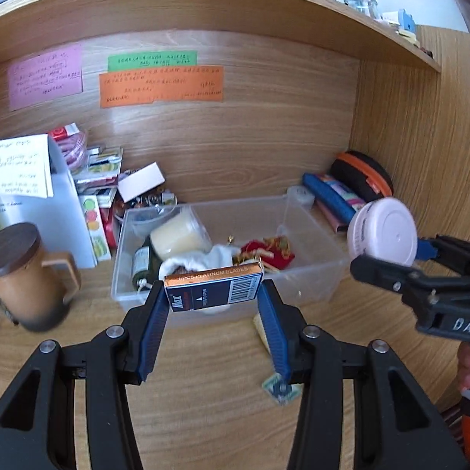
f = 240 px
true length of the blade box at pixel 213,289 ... 46 millimetres.
